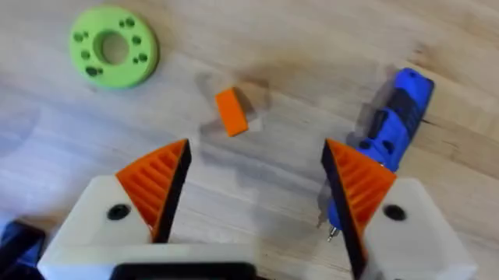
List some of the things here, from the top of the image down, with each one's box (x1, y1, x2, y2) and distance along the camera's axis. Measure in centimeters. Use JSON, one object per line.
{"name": "green plastic ring", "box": [69, 5, 159, 88], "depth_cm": 29.9}
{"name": "blue electric screwdriver", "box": [328, 68, 434, 240], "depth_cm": 32.3}
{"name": "orange rectangular block", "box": [215, 88, 248, 137], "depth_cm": 27.3}
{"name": "black plastic part", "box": [367, 110, 388, 139], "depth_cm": 33.0}
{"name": "black plastic part", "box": [383, 205, 407, 222], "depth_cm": 9.6}
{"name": "black plastic part", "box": [0, 221, 45, 280], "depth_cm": 33.4}

